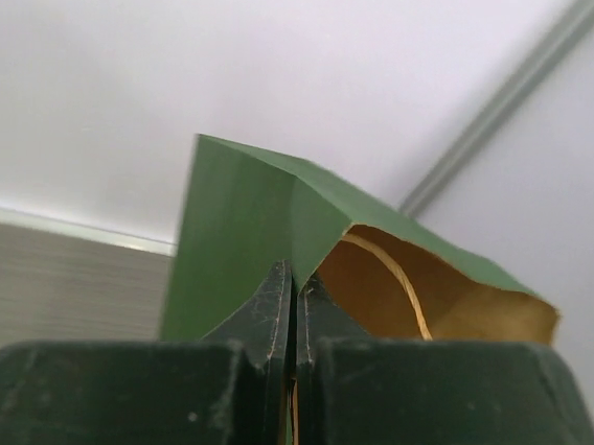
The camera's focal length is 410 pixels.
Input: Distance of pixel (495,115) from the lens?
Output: From the lens, pixel (495,115) is about 546 mm away.
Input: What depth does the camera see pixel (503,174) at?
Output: By my estimate, pixel (503,174) is 519 mm from the camera.
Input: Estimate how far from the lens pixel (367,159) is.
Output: The distance between the lens and pixel (367,159) is 644 mm.
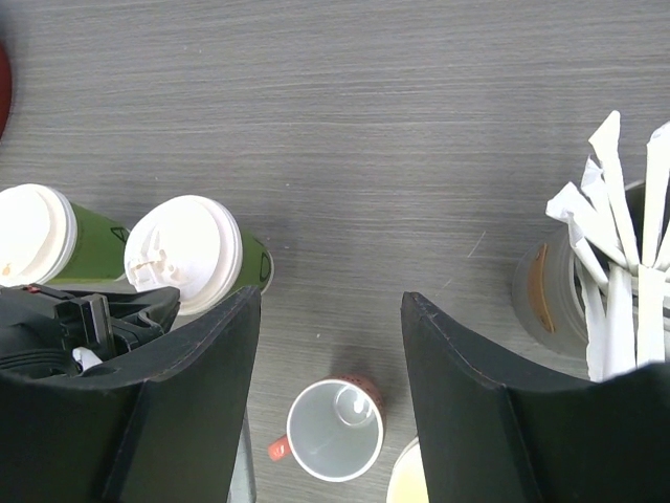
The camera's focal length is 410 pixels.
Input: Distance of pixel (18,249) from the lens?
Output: From the lens, pixel (18,249) is about 332 mm away.
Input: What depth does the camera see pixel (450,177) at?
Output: By my estimate, pixel (450,177) is 380 mm from the camera.
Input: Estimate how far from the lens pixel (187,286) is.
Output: The distance between the lens and pixel (187,286) is 290 mm.
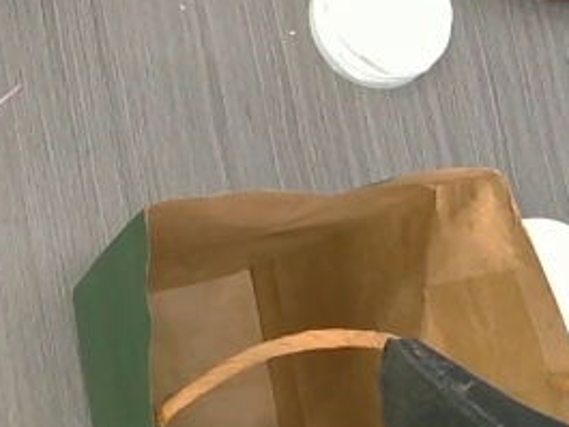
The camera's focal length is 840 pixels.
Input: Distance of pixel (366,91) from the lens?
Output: From the lens, pixel (366,91) is about 560 mm away.
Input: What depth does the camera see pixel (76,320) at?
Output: By my estimate, pixel (76,320) is 469 mm from the camera.
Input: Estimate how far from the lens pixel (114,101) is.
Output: The distance between the lens and pixel (114,101) is 503 mm.
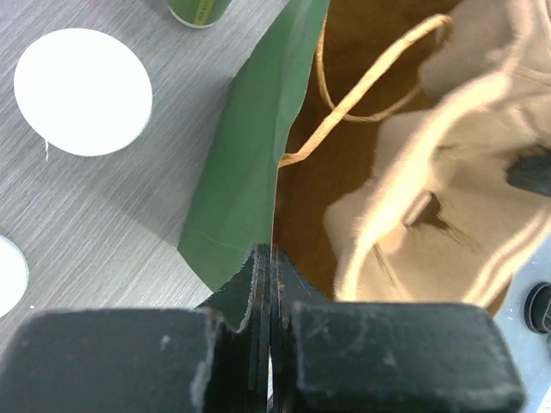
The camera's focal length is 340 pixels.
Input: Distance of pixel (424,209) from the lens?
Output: From the lens, pixel (424,209) is about 173 mm away.
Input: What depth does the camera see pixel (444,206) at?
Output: By my estimate, pixel (444,206) is 169 mm from the camera.
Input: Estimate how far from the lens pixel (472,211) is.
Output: The distance between the lens and pixel (472,211) is 160 mm.
